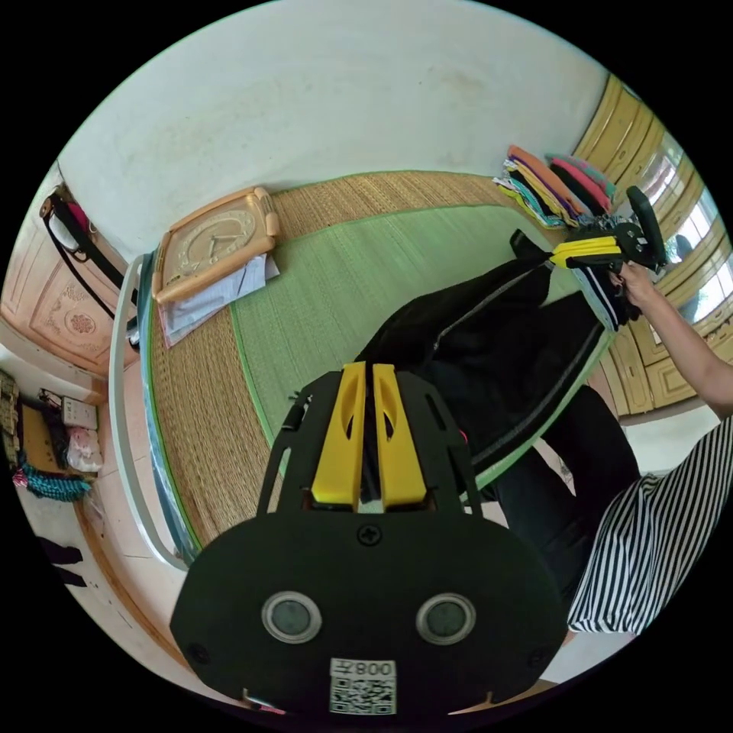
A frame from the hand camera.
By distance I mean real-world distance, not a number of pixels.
the point at 276,368–the point at 405,516 distance: 32 cm
the point at 354,322 compared to the point at 405,516, nearer: The point at 405,516
the point at 485,460 distance from the point at 354,322: 31 cm
the point at 524,471 depth (from camera): 31 cm
